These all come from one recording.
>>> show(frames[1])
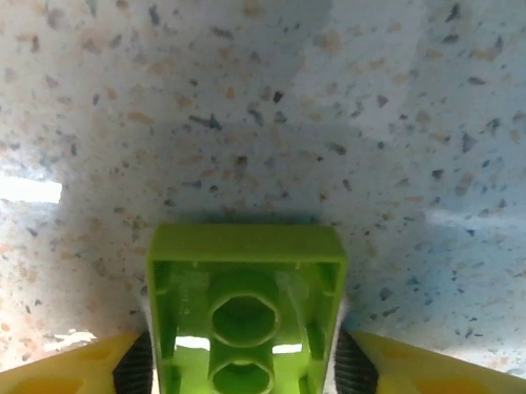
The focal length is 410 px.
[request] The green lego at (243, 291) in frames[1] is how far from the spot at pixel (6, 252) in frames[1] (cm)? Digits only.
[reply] 4.8
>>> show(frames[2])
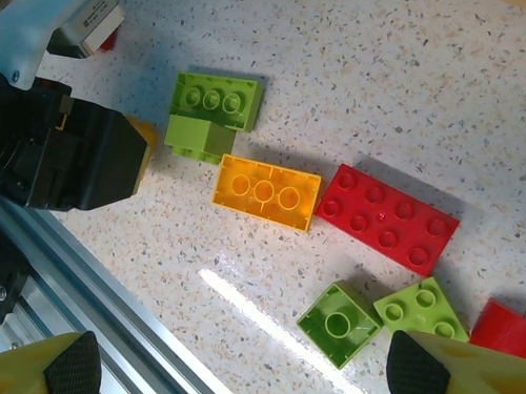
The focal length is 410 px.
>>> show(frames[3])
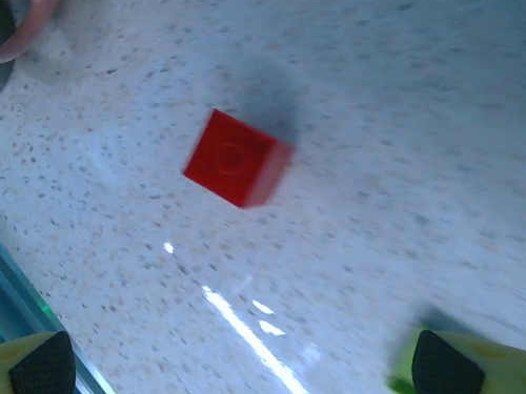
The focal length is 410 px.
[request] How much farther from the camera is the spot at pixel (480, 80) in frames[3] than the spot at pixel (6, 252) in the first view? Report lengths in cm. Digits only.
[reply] 10.5
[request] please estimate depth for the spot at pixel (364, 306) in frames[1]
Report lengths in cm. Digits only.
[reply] 8.9
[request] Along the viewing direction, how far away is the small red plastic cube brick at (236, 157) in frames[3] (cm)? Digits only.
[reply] 17.0
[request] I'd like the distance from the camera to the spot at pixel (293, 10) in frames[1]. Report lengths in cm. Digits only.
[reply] 6.1
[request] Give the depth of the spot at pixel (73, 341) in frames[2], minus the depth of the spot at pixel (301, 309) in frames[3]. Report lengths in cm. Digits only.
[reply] -12.6
